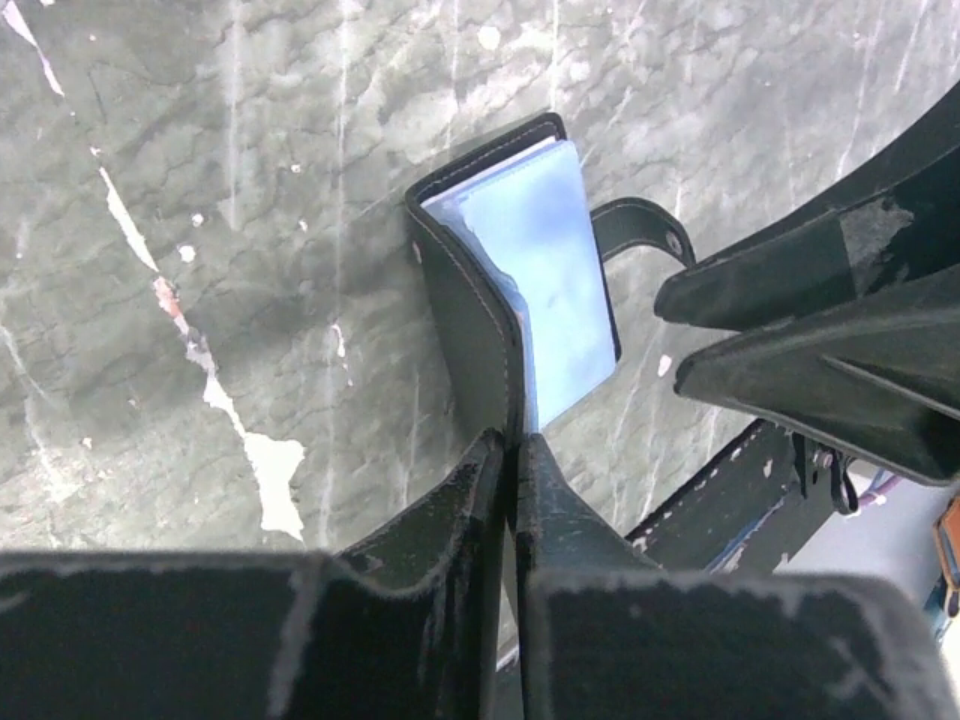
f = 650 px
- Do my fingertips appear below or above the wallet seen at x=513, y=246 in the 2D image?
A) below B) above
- A
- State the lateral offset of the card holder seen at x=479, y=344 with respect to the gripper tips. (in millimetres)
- Left by 13 mm.
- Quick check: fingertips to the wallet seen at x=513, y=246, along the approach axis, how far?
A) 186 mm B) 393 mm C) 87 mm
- C
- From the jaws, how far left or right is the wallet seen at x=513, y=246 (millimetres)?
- Left by 4 mm.
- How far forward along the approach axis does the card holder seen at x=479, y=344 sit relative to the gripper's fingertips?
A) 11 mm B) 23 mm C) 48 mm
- C
